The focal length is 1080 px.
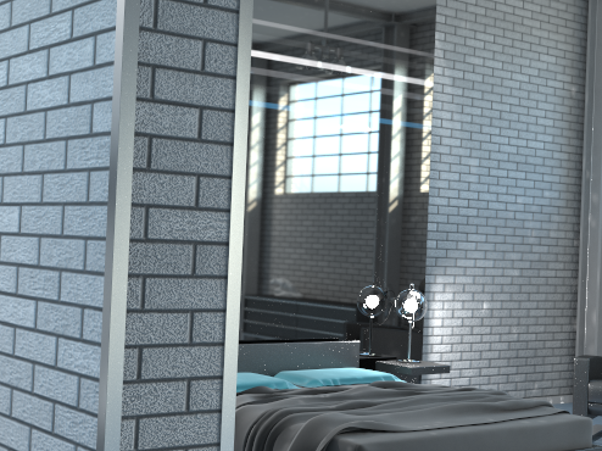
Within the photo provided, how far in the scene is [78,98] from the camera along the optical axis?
7.68 feet

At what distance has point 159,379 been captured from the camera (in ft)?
7.35

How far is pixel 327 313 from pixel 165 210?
587 cm

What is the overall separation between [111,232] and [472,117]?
7279 mm

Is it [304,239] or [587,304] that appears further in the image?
[587,304]

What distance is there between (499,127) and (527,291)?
58.9 inches

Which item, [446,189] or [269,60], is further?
[446,189]

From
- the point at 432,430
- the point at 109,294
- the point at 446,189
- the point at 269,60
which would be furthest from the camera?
the point at 446,189

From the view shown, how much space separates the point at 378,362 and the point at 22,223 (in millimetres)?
5863

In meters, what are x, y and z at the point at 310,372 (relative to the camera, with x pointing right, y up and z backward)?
(0.06, -1.01, -7.42)

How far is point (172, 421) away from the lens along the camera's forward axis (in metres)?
2.26

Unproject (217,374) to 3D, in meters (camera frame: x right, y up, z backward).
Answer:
(-0.18, -0.32, -2.33)

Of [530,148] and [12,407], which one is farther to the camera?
[530,148]

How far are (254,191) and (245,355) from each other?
1147mm

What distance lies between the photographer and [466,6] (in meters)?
9.10

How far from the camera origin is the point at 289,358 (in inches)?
302

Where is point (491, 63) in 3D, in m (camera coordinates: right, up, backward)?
(1.65, 1.39, -9.29)

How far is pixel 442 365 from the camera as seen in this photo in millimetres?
8136

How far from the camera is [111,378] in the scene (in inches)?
85.5

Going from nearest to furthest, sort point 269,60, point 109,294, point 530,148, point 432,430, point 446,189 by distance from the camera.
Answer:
point 109,294, point 432,430, point 269,60, point 446,189, point 530,148

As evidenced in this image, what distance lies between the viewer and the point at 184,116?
7.44ft

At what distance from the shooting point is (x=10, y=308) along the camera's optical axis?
2.59m

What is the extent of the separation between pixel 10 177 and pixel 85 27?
0.49m
